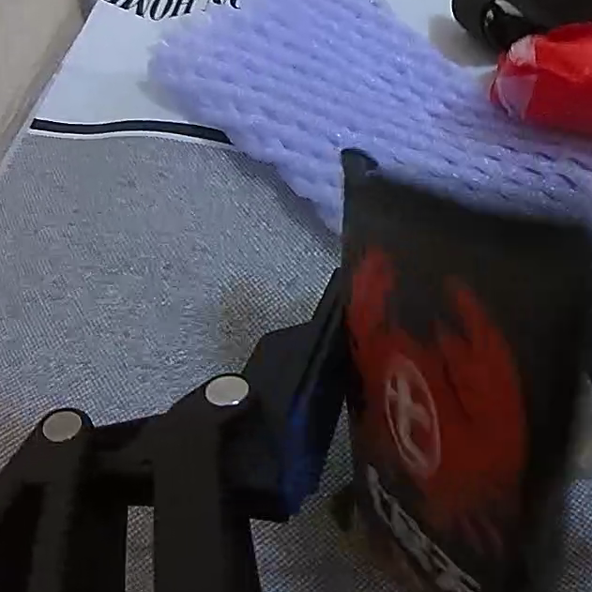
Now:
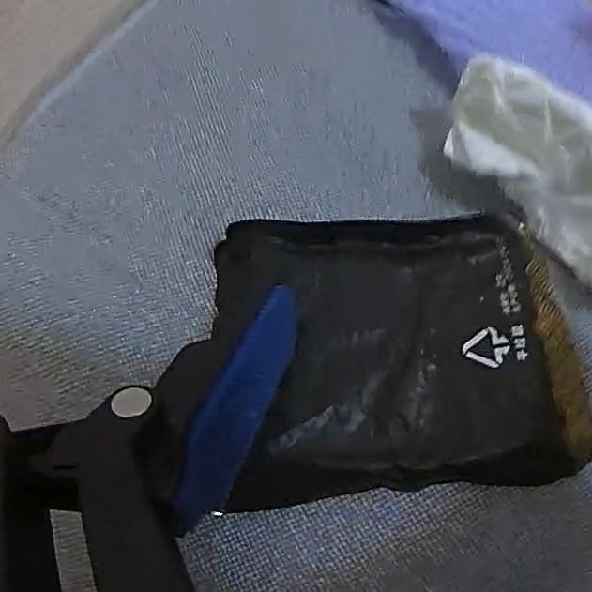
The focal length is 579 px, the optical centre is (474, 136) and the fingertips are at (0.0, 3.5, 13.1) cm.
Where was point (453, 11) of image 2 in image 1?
[306, 146]
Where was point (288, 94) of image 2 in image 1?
[148, 293]
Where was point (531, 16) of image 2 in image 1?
[402, 117]
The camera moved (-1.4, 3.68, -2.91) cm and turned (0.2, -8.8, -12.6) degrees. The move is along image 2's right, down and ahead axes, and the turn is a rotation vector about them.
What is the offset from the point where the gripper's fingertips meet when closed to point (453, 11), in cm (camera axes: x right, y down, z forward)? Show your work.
Match in image 1: (306, 146)
Lens distortion: small
Without the rotation = (306, 146) rotated by (-0.2, 8.8, 12.6) degrees = (400, 121)
Disparity in y = 121 - 11 = 110 px
Pixels from centre = 121 - 136 = -15 px
Depth = (focal length * move down - pixels from centre * move ahead) / disparity = (579 * 3.68 - (-15) * (-2.91)) / 110 = (2130.72 - 43.65) / 110 = 2087.07 / 110 = 19.0 cm
Right of the camera = (x - centre x) * depth / focal length = (453 - 474) * 19.0 / 579 = -0.7 cm
Down from the camera = (y - centre y) * depth / focal length = (11 - 136) * 19.0 / 579 = -4.1 cm
From the fingertips = (right, down, depth) - fingertips = (-0.7, -4.1, 19.0) - (0.0, 3.5, 13.1) = (-0.7, -7.6, 5.9) cm
Between the fingers? no
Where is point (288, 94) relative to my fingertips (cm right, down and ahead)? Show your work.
Match in image 1: (148, 293)
Lens distortion: too large to triangulate
Depth ~ 16.9 cm
Right of the camera ~ -5.6 cm
Down from the camera ~ -1.3 cm
From the fingertips = (right, down, depth) - fingertips = (-5.6, -1.3, 16.9) - (0.0, 3.5, 13.1) = (-5.6, -4.8, 3.8) cm
Between the fingers? no
